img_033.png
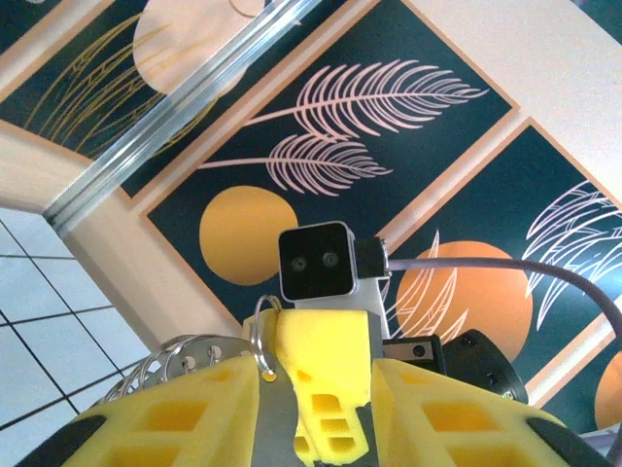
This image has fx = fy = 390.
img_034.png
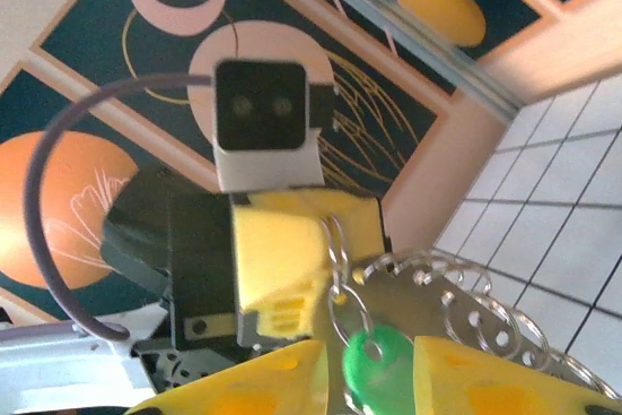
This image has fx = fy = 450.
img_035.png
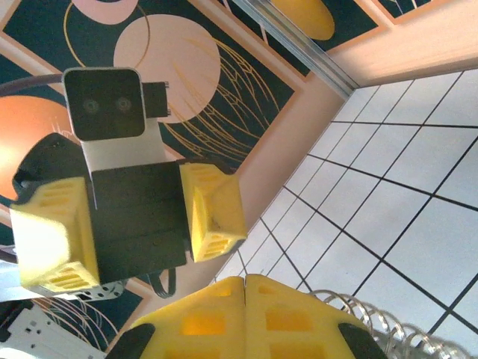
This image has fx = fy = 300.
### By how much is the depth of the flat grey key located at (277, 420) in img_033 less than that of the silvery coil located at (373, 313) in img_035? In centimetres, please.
20.7

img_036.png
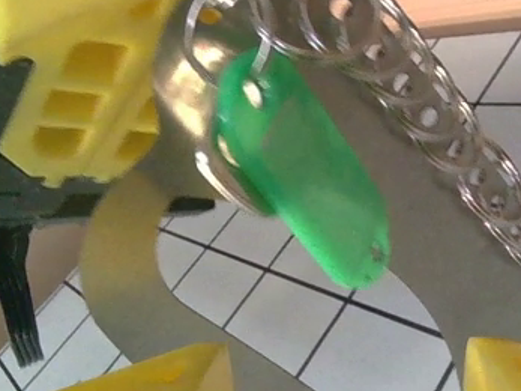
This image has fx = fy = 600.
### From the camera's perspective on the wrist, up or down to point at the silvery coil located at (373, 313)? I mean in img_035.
down

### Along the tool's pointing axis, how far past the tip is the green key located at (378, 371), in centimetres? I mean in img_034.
1.5

